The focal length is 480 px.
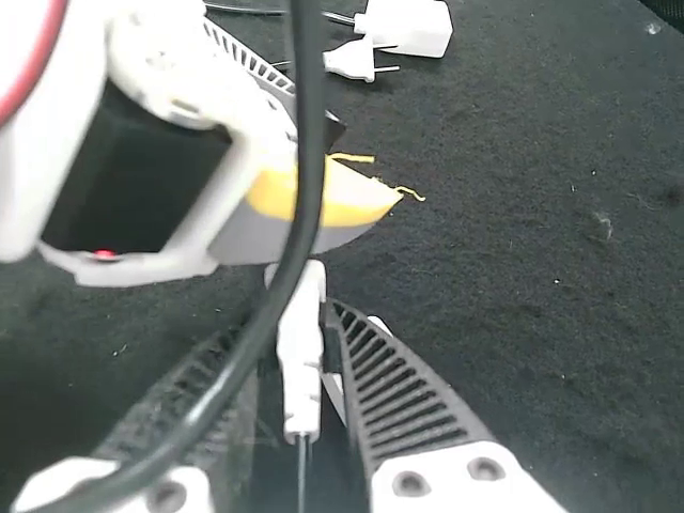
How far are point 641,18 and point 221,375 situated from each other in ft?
1.369

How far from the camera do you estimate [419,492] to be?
0.248ft

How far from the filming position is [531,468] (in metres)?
0.182

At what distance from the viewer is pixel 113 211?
91mm

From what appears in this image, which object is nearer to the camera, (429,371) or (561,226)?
(429,371)

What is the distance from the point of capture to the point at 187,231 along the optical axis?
0.341 ft

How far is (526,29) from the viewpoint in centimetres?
33.0

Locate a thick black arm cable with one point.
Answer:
(305, 128)

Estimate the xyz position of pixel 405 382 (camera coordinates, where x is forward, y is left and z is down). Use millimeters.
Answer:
(95, -14, 26)

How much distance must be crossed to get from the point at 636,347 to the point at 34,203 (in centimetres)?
23.5

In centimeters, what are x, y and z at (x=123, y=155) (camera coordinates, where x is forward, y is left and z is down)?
(8.4, 3.7, -1.6)

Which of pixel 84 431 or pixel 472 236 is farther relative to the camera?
pixel 472 236

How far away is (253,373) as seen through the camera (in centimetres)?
9.8

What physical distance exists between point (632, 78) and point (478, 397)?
255 millimetres

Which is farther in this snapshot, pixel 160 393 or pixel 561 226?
pixel 561 226

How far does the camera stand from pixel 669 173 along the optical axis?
0.280 m

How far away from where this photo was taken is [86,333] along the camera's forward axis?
0.596 ft

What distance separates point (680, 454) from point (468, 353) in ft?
0.306
